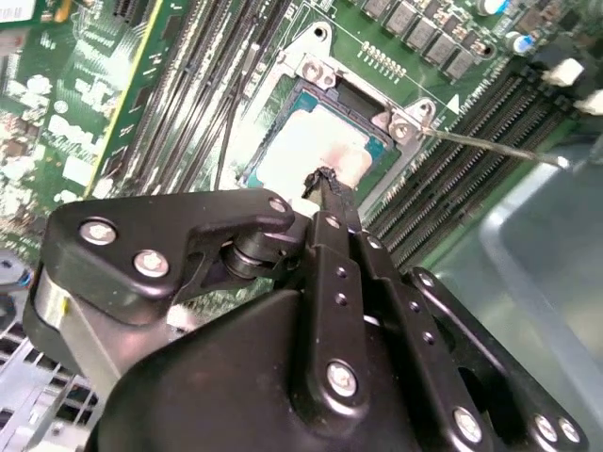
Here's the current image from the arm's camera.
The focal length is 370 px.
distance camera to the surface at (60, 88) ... 6.5in
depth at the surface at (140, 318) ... 2.7in
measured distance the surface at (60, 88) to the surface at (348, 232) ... 5.7in
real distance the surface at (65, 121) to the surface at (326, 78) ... 4.8in
